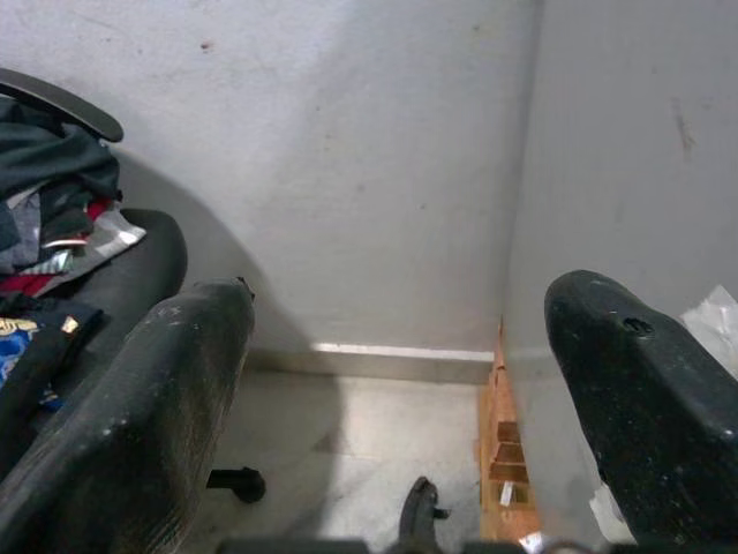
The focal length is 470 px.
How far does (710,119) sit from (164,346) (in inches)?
9.60

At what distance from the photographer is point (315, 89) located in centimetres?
62.6

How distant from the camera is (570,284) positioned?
0.305 ft

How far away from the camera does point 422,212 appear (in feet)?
2.386

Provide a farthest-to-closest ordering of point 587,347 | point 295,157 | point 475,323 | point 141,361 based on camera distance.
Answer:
point 475,323
point 295,157
point 587,347
point 141,361

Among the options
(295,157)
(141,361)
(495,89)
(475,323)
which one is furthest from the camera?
(475,323)

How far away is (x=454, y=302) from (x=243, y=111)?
0.466 m

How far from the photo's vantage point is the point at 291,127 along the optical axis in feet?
2.184

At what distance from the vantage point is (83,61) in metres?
0.636

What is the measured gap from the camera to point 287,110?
65.0 cm

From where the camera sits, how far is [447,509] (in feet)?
2.602

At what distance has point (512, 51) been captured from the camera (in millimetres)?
554

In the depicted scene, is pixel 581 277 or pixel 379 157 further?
pixel 379 157

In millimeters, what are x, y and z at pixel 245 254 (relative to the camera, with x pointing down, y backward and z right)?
(-40, -830, -223)

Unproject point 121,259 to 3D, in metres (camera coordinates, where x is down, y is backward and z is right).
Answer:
(-0.022, -0.578, -0.308)

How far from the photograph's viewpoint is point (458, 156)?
0.653 meters

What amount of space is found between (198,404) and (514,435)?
704 mm

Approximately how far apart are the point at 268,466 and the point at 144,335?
895 millimetres

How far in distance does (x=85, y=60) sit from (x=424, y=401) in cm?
79.7

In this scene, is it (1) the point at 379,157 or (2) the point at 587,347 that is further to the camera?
(1) the point at 379,157

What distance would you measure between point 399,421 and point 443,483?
14.1 cm

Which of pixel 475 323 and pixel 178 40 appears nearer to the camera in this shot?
pixel 178 40

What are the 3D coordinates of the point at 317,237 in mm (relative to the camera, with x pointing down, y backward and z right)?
(-66, -785, -90)
